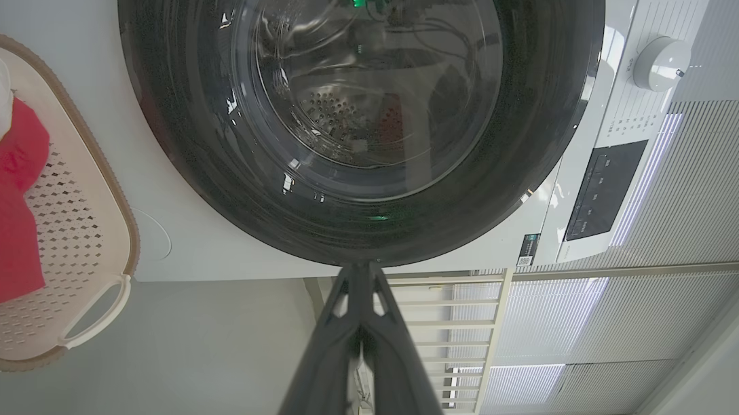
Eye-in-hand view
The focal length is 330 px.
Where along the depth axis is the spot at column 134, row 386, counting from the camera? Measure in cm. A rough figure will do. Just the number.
58

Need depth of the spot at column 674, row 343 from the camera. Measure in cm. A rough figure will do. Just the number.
210

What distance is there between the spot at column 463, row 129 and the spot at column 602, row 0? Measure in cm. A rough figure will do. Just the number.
18

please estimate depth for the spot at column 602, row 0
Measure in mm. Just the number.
313

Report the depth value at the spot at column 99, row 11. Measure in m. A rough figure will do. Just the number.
0.36

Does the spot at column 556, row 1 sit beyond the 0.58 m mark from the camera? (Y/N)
N

